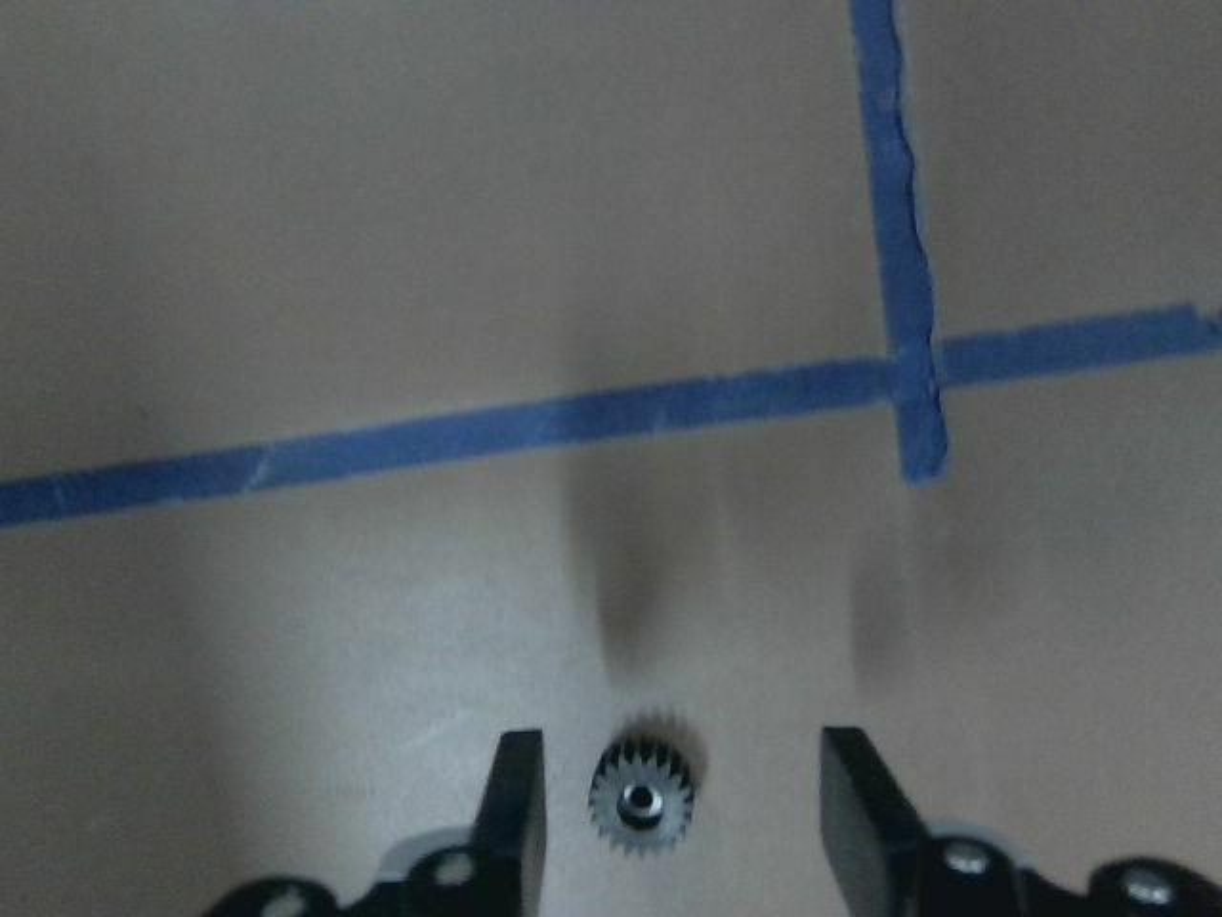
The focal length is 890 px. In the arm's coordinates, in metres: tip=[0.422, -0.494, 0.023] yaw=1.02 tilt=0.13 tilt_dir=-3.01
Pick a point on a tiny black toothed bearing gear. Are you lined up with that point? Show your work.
Tiny black toothed bearing gear: at (642, 793)
Going straight down, the gripper lands at: (682, 727)
Error right in the picture ≈ -0.009 m
Error up in the picture ≈ -0.014 m
Picture right, in the arm's axes = (cos(yaw), sin(yaw)) = (cos(1.02), sin(1.02)) = (0.523, 0.852)
Picture up, in the arm's axes = (-sin(yaw), cos(yaw)) = (-0.852, 0.523)
Move = error right · picture right + error up · picture up = -0.009 · (0.523, 0.852) + (-0.014) · (-0.852, 0.523) = (0.007, -0.015) m
New position = tip + move = (0.422, -0.494) + (0.007, -0.015) = (0.429, -0.509) m
Distance to move = √(0.007² + (-0.015)²) = 0.017 m
Lined up (within 0.02 m)? 0.017 < 0.02, so yes
